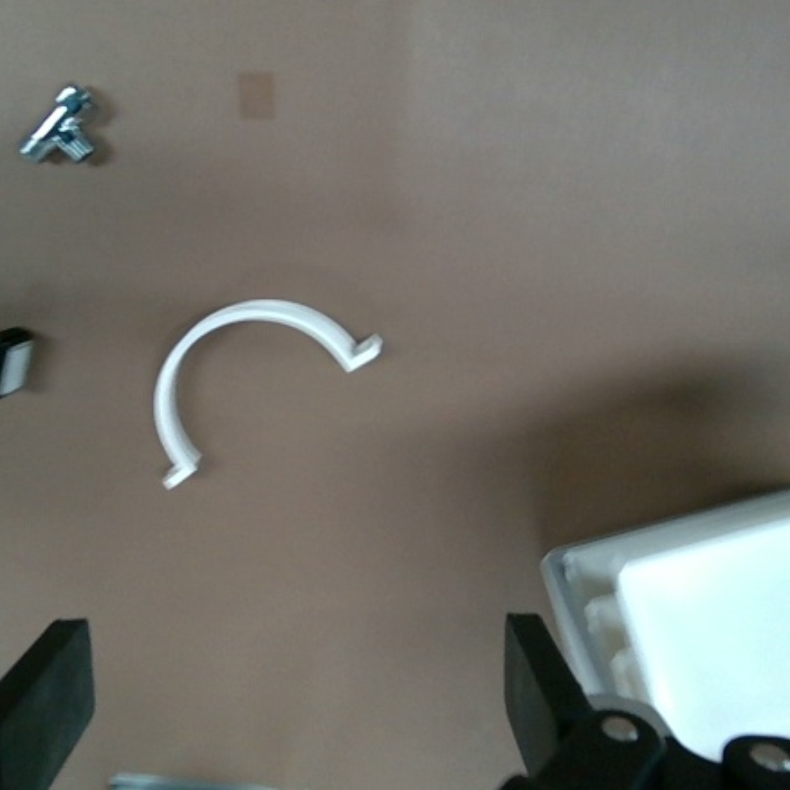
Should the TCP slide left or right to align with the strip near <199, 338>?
left

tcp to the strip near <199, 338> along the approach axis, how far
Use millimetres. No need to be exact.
369

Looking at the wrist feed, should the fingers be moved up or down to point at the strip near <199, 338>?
up

